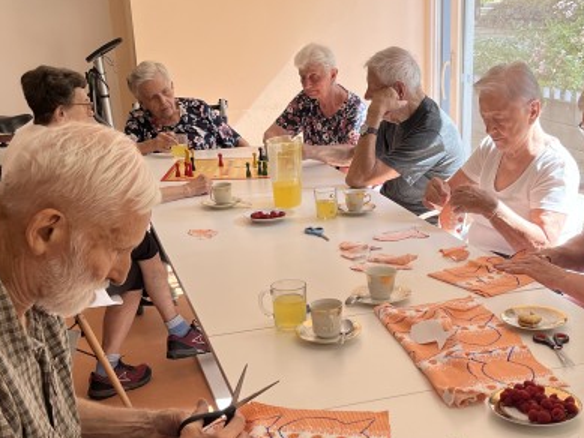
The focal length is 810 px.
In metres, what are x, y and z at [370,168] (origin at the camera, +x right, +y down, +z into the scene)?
(0.32, -0.20, 3.32)

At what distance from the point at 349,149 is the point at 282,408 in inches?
101

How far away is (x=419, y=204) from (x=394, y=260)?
132 centimetres

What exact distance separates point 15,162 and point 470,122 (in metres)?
4.79

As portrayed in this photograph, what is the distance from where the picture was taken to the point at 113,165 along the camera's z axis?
1218mm

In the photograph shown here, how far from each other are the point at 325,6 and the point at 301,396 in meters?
4.59

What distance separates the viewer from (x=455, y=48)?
5.62m

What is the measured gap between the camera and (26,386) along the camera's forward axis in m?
1.18

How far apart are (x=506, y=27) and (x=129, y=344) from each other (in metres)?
2.96

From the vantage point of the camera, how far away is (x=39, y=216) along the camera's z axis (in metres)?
1.19

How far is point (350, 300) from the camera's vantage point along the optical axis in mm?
1943

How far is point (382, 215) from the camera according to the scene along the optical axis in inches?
111

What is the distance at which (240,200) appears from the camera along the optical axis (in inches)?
124

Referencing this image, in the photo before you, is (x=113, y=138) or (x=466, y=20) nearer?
(x=113, y=138)

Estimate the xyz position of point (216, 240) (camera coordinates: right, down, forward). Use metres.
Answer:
(-0.24, 0.07, 2.59)

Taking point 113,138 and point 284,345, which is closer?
point 113,138

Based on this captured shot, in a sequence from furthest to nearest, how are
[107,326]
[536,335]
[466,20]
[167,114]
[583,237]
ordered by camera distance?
[466,20], [167,114], [107,326], [583,237], [536,335]

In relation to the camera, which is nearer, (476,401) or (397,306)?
(476,401)

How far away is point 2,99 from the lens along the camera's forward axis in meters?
5.89

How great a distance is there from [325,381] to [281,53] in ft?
14.5

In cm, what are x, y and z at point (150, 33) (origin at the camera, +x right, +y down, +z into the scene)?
(-90, -119, 543)

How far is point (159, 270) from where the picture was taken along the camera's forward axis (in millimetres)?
3584

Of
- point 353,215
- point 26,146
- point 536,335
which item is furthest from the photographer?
point 353,215
